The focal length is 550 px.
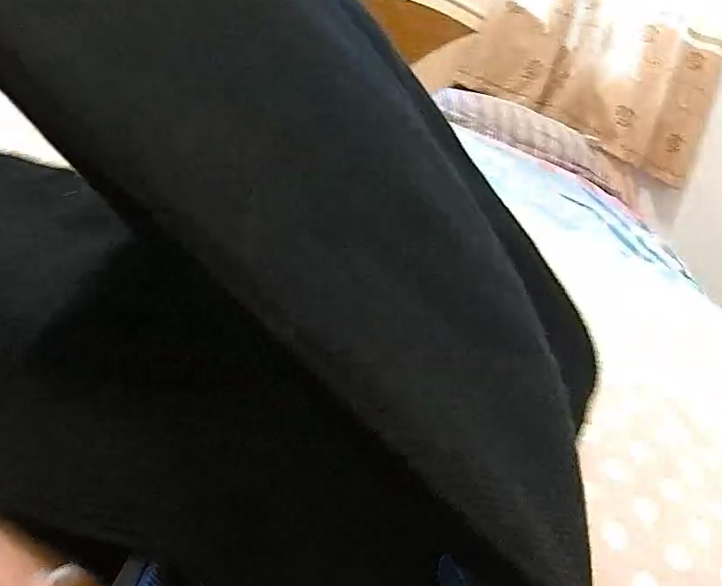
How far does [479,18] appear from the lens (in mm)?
1679

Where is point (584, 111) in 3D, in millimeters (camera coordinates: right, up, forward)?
(757, 647, 1682)

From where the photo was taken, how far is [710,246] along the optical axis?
1744 mm

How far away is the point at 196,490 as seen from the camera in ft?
0.362

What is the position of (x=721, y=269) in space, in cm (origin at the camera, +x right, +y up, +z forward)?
(136.8, 16.6, 175.0)

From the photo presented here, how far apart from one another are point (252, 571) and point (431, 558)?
38 mm

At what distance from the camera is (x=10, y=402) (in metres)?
0.126

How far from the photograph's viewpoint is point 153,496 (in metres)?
0.108

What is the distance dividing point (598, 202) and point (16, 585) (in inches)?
46.13

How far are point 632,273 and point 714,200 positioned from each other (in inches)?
62.67

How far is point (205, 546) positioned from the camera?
102 mm

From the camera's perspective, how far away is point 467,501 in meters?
0.071

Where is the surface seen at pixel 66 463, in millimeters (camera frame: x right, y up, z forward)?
(-71, -39, 112)

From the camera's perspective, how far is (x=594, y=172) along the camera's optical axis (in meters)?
1.525

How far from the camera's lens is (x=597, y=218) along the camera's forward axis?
2.775ft

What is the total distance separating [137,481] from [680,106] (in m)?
2.055
